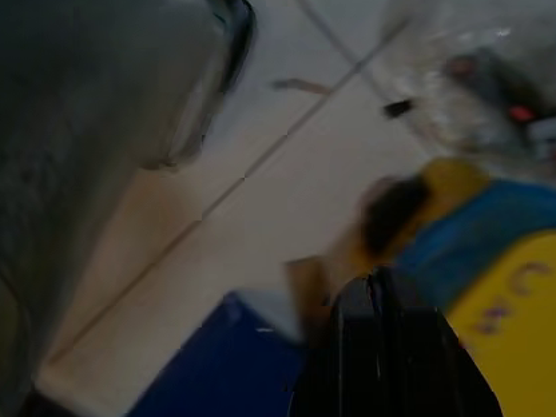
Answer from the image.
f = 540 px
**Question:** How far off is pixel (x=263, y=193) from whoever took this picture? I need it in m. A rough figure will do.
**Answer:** Around 0.69 metres.

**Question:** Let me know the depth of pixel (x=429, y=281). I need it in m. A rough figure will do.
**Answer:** It's about 0.47 metres away.

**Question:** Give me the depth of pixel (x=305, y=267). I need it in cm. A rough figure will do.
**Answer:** 73 centimetres or so.

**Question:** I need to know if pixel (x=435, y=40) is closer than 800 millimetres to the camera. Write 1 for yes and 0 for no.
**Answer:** 1

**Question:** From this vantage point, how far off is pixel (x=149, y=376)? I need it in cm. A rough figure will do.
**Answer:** Estimated at 81 centimetres.

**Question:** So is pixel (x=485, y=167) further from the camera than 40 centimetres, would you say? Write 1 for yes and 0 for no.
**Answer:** 1

